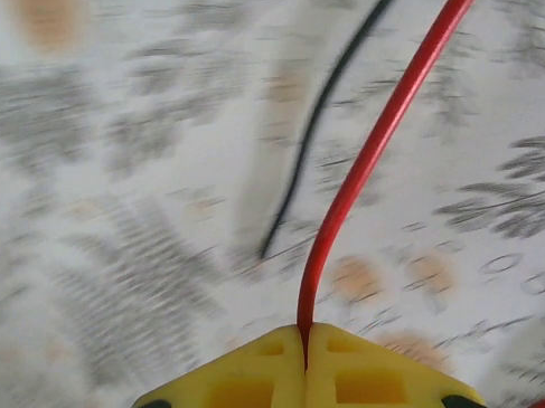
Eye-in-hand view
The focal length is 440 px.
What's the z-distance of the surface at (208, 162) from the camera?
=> Approx. 16.3 centimeters
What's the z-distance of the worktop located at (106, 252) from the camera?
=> Approx. 21.6 centimeters
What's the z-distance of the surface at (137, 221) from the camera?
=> Approx. 19.6 centimeters
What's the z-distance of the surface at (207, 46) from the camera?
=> Approx. 14.4 centimeters
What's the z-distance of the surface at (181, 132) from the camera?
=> Approx. 16.4 centimeters
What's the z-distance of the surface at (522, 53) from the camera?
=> Approx. 10.1 centimeters
